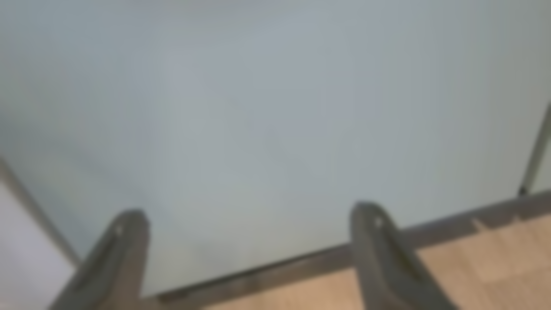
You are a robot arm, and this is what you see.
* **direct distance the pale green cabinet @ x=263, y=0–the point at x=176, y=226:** 21.0cm
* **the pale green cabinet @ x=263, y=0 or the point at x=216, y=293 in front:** the pale green cabinet @ x=263, y=0
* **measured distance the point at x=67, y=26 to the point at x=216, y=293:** 37.4cm
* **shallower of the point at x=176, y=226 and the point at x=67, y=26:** the point at x=67, y=26
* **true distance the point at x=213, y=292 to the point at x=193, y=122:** 28.6cm
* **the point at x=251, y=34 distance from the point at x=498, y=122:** 23.5cm
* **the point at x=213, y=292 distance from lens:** 55.6cm
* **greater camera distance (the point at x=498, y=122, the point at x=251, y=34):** the point at x=498, y=122
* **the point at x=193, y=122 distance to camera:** 33.5cm
